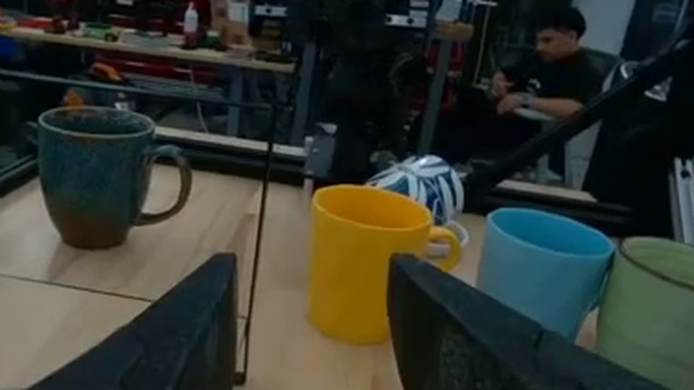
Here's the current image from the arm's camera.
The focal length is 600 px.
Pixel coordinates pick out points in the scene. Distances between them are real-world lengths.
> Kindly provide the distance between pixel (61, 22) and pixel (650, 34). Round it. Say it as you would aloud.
four hundred four centimetres
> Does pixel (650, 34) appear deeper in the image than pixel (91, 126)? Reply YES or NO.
YES
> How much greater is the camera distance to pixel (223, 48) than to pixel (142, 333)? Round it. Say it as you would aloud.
two hundred ninety-five centimetres
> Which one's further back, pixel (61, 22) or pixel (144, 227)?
pixel (61, 22)
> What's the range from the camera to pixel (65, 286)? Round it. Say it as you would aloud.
forty-three centimetres
